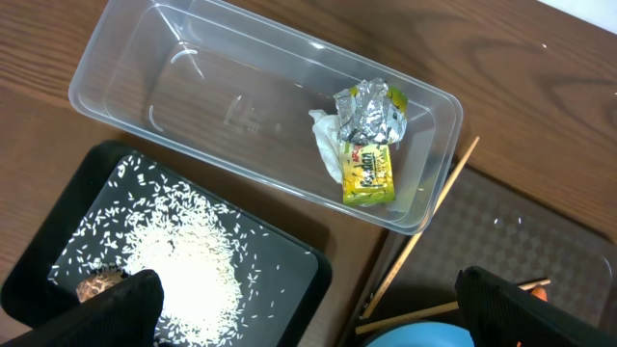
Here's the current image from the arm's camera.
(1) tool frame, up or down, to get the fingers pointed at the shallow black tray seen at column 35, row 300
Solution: The gripper should go down.
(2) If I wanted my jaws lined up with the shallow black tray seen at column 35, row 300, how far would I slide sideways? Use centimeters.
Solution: From here, 27.7cm to the left.
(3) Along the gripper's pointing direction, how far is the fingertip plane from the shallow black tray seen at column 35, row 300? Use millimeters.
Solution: 153mm from the fingertips.
